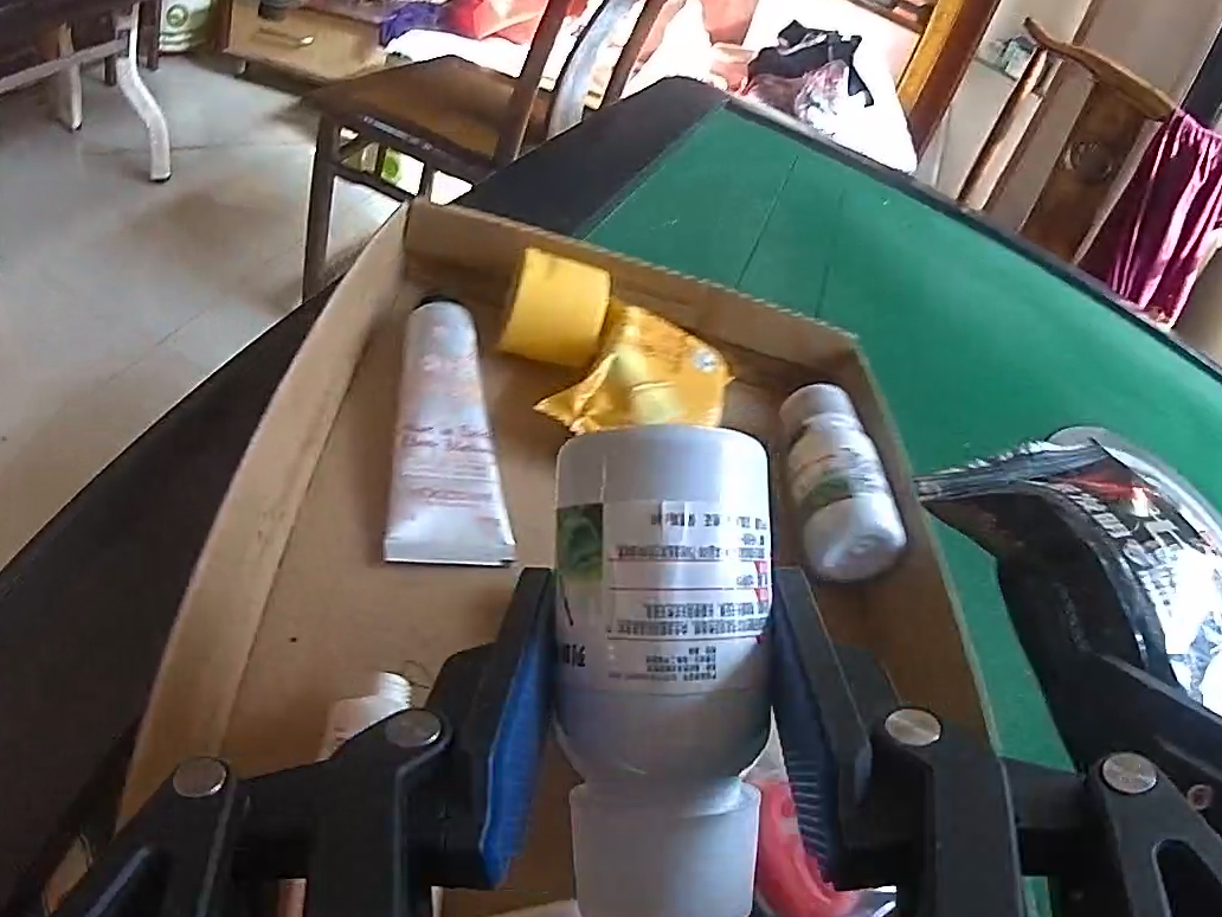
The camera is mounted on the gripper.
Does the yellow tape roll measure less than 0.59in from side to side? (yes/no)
no
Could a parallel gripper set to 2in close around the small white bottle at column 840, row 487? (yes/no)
yes
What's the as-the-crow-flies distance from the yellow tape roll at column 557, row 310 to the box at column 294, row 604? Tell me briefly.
~5.2in
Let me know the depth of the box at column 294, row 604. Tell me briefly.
6.7in, roughly.
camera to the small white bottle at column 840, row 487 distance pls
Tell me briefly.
9.5in.
